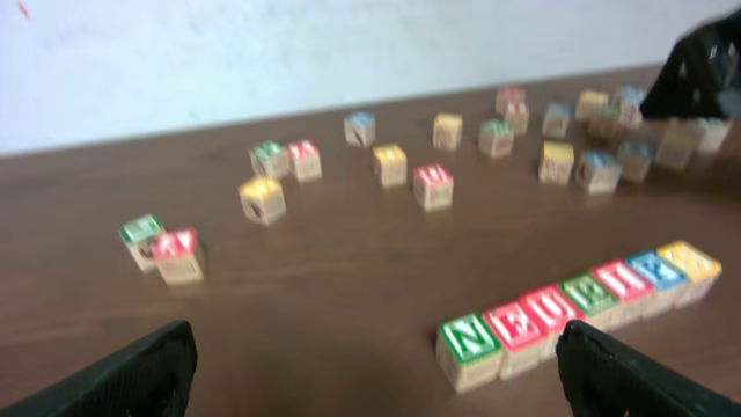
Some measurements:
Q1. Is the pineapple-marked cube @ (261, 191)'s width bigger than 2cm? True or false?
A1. true

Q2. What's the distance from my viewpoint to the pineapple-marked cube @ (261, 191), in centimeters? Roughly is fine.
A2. 36

